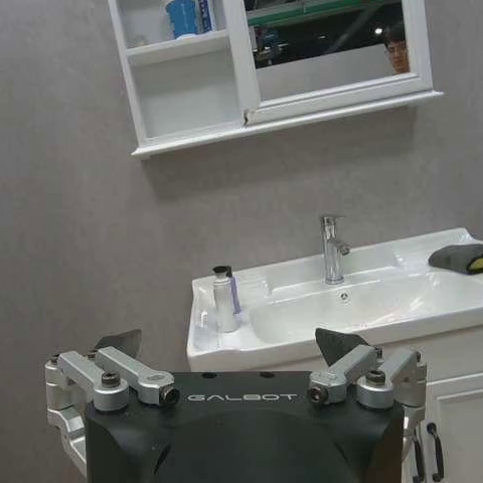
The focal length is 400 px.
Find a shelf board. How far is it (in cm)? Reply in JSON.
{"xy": [214, 40], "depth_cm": 99.2}
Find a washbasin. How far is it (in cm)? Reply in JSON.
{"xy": [391, 299], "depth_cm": 103.9}
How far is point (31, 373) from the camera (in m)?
1.21
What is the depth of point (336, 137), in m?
1.11
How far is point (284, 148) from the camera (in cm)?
111.0
